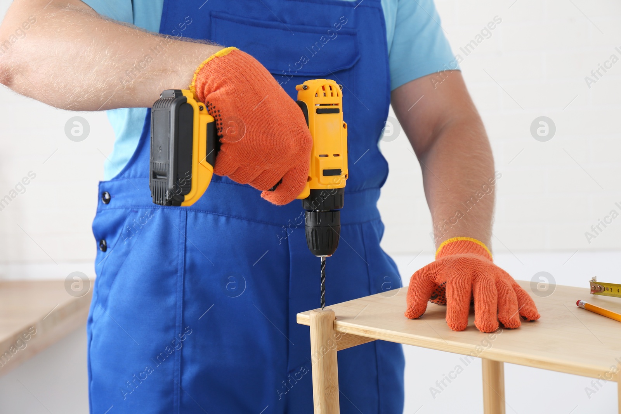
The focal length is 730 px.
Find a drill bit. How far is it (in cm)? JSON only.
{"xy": [323, 282], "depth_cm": 78.5}
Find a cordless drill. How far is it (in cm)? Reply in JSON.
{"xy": [201, 146], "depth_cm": 68.5}
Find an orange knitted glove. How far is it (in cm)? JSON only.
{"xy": [254, 125], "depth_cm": 71.4}
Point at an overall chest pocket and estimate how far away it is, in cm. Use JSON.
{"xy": [292, 47], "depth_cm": 90.5}
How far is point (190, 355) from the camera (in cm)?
86.0
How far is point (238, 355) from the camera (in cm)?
87.5
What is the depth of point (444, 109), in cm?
102.2
